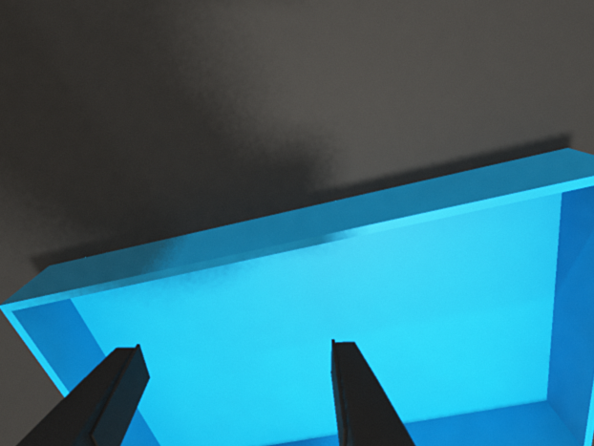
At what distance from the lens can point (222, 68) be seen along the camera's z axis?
0.123 meters

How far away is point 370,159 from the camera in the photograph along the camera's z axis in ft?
0.450

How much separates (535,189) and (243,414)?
179mm

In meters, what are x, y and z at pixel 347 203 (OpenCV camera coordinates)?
(0.020, -0.008, 0.138)

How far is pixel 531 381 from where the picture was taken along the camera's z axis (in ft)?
0.603

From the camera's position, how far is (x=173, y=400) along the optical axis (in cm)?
18.8

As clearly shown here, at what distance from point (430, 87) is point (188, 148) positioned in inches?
3.73

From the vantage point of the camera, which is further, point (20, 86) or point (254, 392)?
point (254, 392)

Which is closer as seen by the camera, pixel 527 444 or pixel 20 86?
pixel 20 86

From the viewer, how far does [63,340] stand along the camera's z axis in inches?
5.94

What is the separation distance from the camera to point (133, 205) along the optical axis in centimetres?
14.4

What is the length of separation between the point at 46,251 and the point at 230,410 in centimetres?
12.5

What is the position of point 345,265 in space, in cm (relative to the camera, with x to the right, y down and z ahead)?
(2.2, 1.9, 15.4)

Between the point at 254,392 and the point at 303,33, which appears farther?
the point at 254,392

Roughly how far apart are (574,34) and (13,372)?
29.5 centimetres

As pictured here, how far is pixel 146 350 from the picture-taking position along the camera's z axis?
0.567 ft

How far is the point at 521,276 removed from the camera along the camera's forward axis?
157 mm
